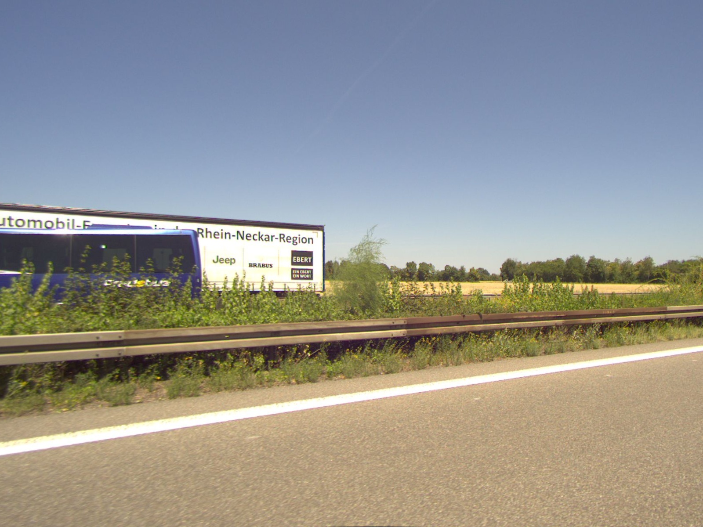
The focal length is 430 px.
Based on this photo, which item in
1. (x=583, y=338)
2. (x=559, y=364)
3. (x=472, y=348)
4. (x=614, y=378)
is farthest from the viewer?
(x=583, y=338)

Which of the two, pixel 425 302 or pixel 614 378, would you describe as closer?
pixel 614 378

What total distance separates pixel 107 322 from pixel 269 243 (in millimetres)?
14051

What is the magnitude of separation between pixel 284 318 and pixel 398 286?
3.04 m

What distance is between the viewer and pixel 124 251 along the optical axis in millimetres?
6350

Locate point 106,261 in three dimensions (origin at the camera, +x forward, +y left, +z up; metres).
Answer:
(6.42, 3.50, 0.03)

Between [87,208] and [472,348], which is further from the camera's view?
[87,208]

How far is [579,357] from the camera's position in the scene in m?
7.10

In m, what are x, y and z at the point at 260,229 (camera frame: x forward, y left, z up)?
(19.13, 3.92, 1.43)

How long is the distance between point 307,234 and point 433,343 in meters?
12.5

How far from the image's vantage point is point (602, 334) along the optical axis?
30.1 feet

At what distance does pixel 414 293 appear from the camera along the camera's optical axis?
888 cm

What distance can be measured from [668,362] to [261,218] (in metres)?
15.7

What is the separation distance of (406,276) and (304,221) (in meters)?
12.1

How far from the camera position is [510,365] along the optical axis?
6.54m

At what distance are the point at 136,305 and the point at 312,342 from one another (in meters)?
2.58

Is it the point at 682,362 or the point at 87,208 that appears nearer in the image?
the point at 682,362

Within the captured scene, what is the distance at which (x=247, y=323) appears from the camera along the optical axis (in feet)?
19.5

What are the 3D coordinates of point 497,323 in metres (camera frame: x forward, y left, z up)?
(8.04, -2.77, -1.10)

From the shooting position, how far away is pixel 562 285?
419 inches

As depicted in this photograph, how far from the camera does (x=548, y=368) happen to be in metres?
6.33

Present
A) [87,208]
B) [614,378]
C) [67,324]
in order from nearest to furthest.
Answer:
[67,324] → [614,378] → [87,208]

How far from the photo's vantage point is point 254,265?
14308 mm
